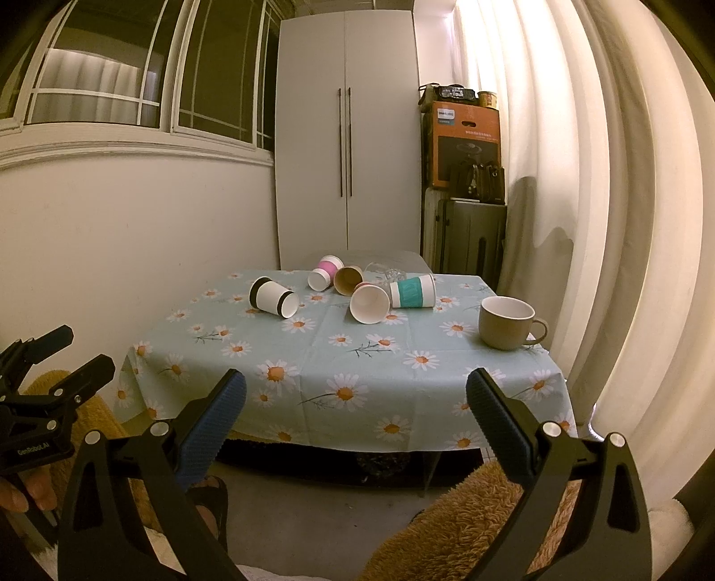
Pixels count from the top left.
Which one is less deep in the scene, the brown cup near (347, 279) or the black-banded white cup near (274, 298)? The black-banded white cup.
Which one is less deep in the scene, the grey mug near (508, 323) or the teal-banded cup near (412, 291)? The grey mug.
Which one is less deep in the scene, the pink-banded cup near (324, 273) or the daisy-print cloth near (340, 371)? The daisy-print cloth.
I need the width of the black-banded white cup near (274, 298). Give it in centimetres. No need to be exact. ~6 centimetres.
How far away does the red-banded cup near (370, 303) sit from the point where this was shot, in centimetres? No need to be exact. ~51 centimetres.
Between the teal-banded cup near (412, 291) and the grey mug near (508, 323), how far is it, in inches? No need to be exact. ~9 inches.
